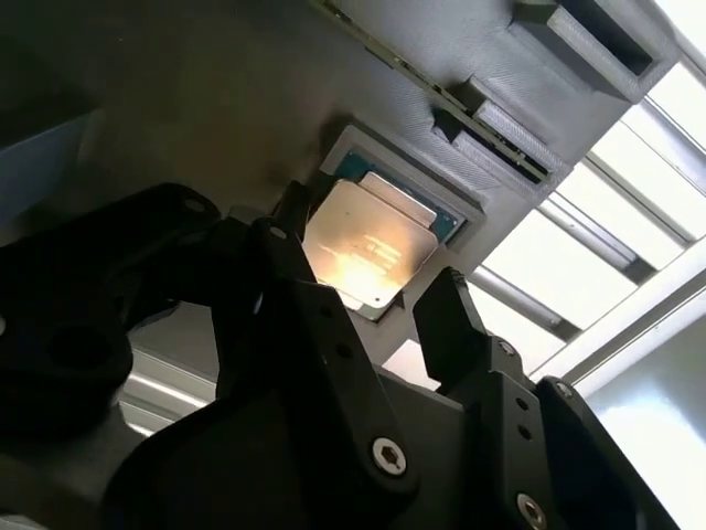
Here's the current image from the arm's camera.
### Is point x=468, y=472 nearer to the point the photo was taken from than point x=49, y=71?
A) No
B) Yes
B

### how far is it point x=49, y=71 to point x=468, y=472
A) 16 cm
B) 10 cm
A

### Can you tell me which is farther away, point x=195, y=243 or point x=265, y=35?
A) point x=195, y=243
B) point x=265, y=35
B

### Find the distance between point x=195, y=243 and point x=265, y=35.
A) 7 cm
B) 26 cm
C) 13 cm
A

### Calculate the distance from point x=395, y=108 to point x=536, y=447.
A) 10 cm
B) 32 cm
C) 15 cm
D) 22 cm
A

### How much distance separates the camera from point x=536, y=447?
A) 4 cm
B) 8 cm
B

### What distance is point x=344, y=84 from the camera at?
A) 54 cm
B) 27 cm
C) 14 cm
C

